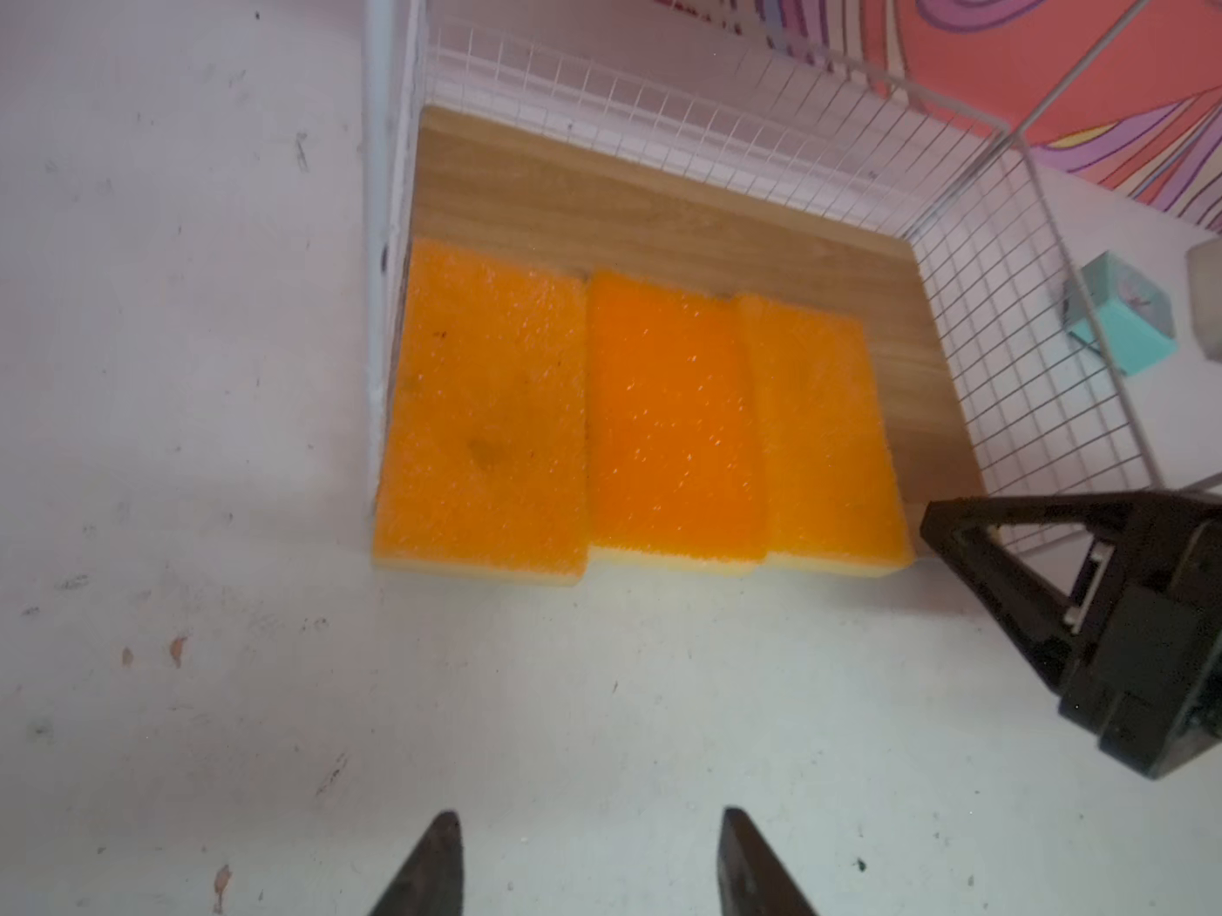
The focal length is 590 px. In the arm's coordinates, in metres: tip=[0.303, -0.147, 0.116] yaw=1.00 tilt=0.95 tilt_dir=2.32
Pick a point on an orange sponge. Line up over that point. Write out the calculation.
Orange sponge: at (482, 473)
Where the gripper would land: (470, 830)
Error right in the image: about -0.010 m, ignoring height (the point only appears right of the landing spot because of the viewpoint)
Error up in the image: about 0.101 m
Image right, in the arm's axes = (cos(yaw), sin(yaw)) = (cos(1.00), sin(1.00)) = (0.540, 0.841)
Image up, in the arm's axes = (-sin(yaw), cos(yaw)) = (-0.841, 0.540)
Move = error right * image right + error up * image up = -0.010 * (0.540, 0.841) + 0.101 * (-0.841, 0.540) = (-0.090, 0.046) m
Target = tip + move = (0.303, -0.147) + (-0.090, 0.046) = (0.213, -0.101) m
Length of the move = sqrt((-0.090)^2 + 0.046^2) = 0.101 m
Already lined up (within 0.02 m)? 0.101 >= 0.02, so no
